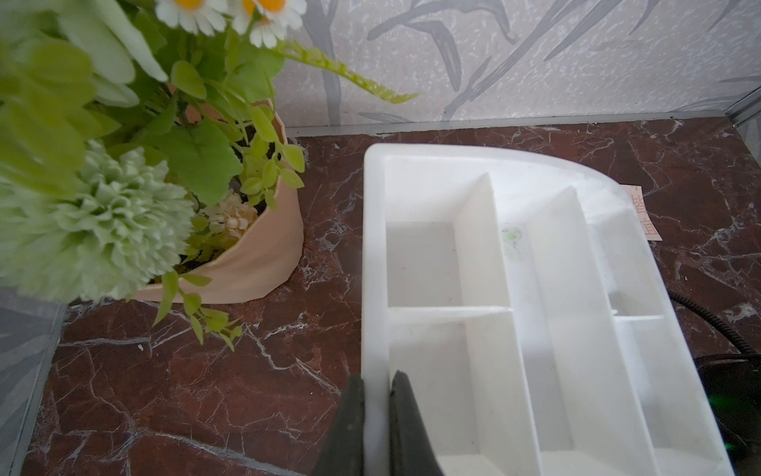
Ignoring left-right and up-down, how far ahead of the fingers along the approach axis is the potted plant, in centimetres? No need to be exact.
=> 5
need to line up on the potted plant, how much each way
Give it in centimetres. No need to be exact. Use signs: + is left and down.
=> [10, -6]
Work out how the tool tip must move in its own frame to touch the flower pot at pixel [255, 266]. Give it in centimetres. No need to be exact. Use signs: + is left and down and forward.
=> [11, 4, 13]
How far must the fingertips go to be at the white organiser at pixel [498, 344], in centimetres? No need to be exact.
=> 7
